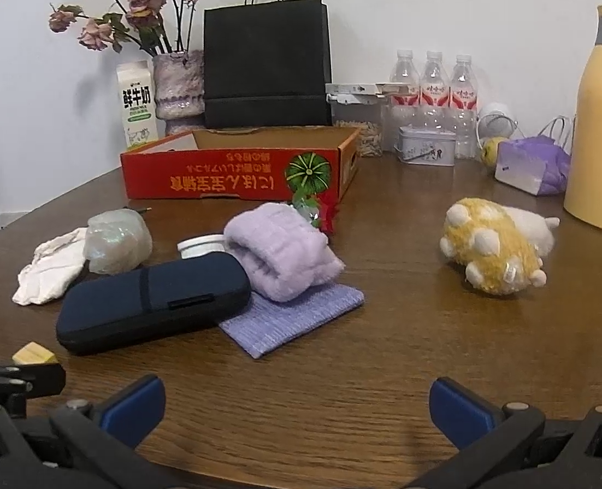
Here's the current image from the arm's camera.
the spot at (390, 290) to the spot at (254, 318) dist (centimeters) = 11.3
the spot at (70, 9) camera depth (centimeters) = 69.5
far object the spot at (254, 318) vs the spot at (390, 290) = spot at (390, 290)
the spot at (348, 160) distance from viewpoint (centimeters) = 54.9
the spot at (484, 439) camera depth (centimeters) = 6.9
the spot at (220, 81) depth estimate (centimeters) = 78.1
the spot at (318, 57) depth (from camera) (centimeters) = 71.4
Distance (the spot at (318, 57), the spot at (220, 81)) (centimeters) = 21.0
